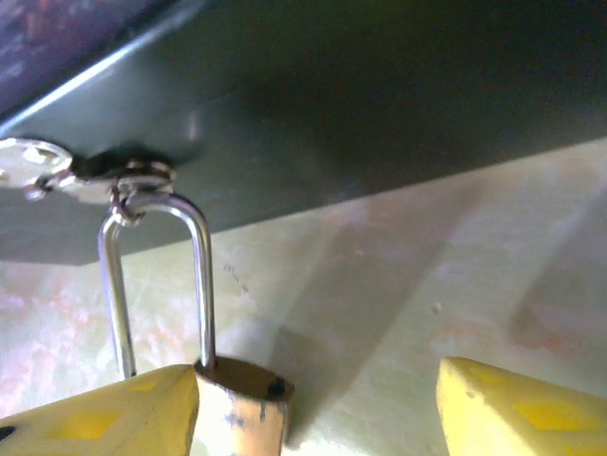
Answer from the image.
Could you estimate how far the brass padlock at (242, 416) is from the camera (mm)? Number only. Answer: 105
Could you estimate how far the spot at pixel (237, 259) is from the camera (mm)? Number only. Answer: 139
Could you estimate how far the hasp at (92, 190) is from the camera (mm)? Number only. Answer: 79
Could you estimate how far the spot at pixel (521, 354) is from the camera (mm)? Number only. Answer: 92
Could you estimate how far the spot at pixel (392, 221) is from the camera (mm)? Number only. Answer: 113
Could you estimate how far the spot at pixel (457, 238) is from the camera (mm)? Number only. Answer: 103
